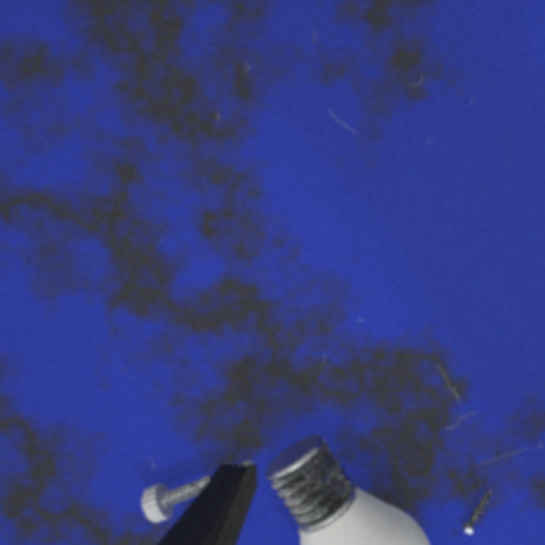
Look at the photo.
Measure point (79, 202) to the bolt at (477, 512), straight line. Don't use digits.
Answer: Twenty-one centimetres
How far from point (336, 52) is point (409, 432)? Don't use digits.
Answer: Fifteen centimetres
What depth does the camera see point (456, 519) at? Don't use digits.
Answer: Twenty-one centimetres
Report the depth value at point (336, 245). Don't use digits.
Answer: Twenty-one centimetres
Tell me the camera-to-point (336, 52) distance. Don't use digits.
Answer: Twenty-one centimetres
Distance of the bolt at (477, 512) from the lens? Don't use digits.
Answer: Twenty-one centimetres
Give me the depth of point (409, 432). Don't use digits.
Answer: Twenty-one centimetres
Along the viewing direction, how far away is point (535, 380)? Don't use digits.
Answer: Twenty centimetres
